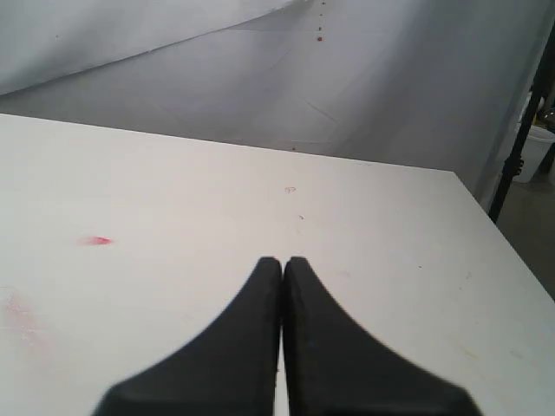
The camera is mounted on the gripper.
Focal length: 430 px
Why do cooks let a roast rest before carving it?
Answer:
Resting helps the meat hold on to its juices when it is cut.
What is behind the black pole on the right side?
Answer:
A white container
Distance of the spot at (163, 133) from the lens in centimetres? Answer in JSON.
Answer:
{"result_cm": 99.6}
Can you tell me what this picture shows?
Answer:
Two dark gripper fingers reach over an almost empty white table, with a pale grey sheet behind it and a black pole at the right.
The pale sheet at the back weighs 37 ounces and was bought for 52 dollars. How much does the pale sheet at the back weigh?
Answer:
The pale sheet weighs 37 ounces.
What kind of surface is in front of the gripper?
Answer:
It is a mostly bare white tabletop with a few reddish marks.
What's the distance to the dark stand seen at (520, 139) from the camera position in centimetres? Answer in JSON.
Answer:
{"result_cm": 97.6}
